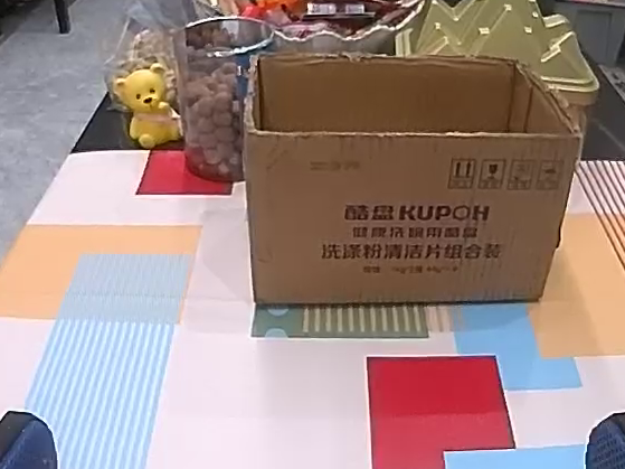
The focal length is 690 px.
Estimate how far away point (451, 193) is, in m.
0.468
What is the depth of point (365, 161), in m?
0.452
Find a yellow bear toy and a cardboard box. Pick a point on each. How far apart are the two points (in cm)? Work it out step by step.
Yellow bear toy: pixel (139, 90), depth ≈ 69.8 cm
Cardboard box: pixel (399, 180), depth ≈ 46.1 cm
Offset in the image plane ≈ 26.9 cm
Depth offset = 69.8 - 46.1 = 23.7 cm
Distance = sqrt(offset in the image plane^2 + depth offset^2) = sqrt(26.9^2 + 23.7^2) = 35.9 cm
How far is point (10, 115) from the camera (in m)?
1.674
